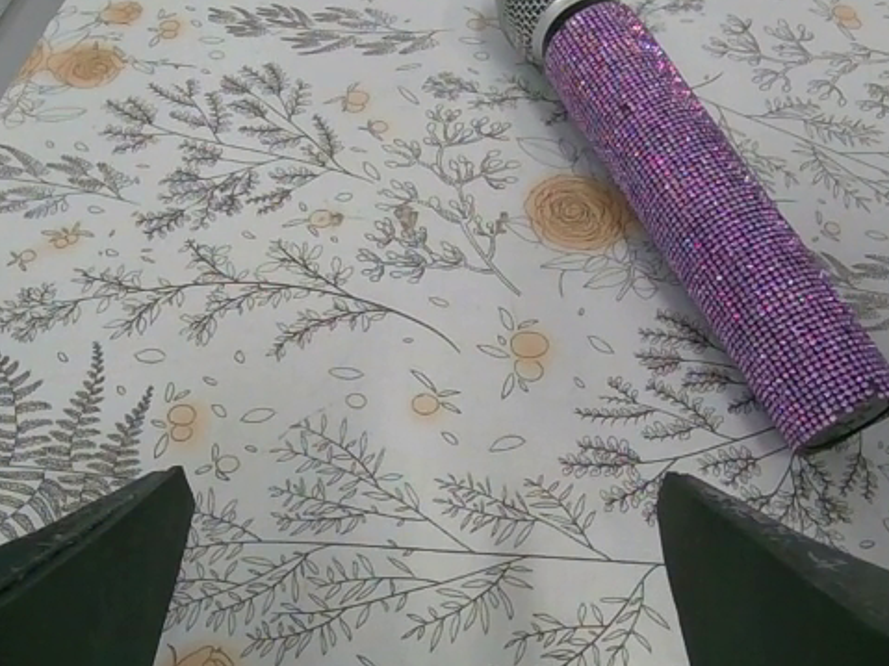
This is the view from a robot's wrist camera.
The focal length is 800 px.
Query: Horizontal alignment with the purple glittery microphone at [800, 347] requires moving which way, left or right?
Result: Relative to the end effector, the purple glittery microphone at [800, 347] falls on the right.
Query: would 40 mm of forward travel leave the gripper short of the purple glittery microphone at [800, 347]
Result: Yes.
